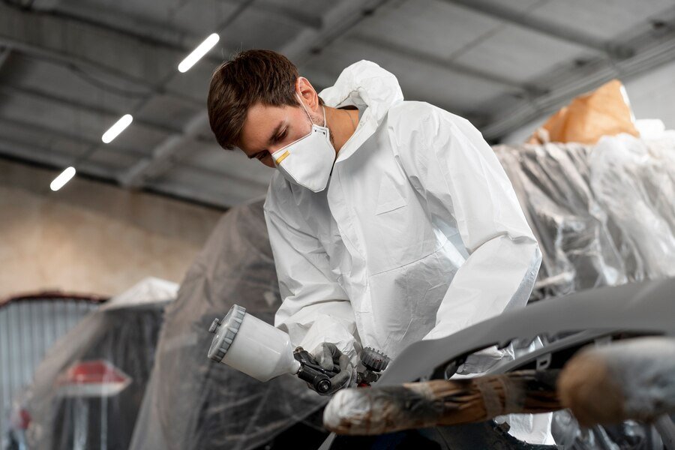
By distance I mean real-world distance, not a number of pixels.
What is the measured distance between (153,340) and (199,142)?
426cm

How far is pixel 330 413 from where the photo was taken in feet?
3.07

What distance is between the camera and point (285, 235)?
7.25 feet

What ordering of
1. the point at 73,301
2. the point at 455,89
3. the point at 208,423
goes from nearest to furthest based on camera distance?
the point at 208,423, the point at 455,89, the point at 73,301

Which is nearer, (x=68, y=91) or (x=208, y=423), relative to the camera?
(x=208, y=423)

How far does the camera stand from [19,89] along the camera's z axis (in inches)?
331

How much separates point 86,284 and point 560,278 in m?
7.94

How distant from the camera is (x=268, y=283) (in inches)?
135

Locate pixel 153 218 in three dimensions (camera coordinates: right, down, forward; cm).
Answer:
(-253, -9, 1109)

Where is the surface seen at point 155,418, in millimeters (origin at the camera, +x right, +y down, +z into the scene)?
(-782, 834, 3473)

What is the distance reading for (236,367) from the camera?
1.59 m

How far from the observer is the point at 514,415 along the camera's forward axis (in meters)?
1.71

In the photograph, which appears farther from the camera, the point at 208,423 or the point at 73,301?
the point at 73,301

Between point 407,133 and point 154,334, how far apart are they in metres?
3.90

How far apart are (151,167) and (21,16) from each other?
10.4 ft

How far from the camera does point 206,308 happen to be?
3479mm

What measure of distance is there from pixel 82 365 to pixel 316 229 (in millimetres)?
3443

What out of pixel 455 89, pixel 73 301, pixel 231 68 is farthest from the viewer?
pixel 73 301

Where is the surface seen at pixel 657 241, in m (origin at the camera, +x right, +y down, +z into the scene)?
(1.45, 0.07, 3.66)

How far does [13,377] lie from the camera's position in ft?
28.2

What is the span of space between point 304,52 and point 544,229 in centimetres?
386

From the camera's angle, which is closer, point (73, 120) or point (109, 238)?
point (73, 120)

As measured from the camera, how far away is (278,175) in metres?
2.21
